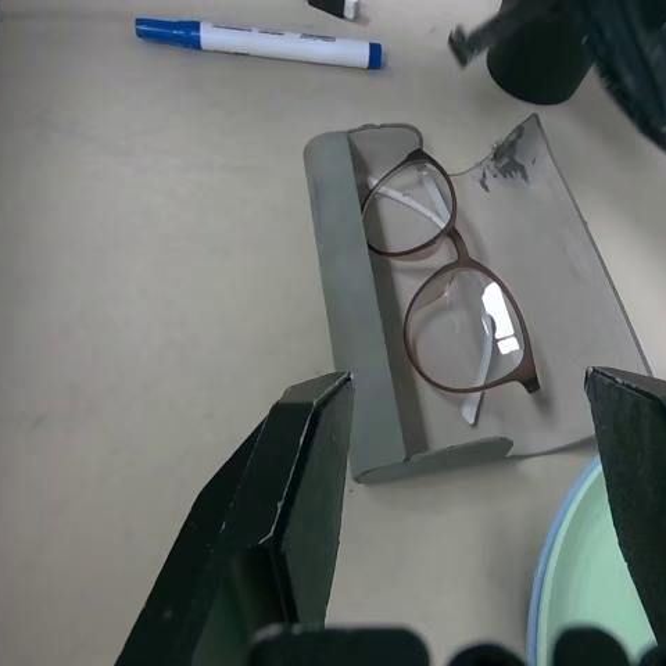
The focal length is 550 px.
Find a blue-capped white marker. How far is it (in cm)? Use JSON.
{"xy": [201, 35], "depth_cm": 27.1}
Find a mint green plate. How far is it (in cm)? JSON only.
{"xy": [584, 586], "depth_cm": 20.3}
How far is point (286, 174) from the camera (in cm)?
26.6
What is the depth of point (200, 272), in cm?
23.3
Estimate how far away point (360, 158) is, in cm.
27.1
